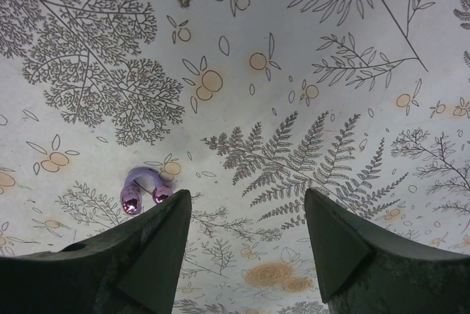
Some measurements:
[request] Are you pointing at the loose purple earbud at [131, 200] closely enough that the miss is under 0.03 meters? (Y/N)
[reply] N
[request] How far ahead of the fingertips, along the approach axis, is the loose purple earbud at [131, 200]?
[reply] 0.006 meters
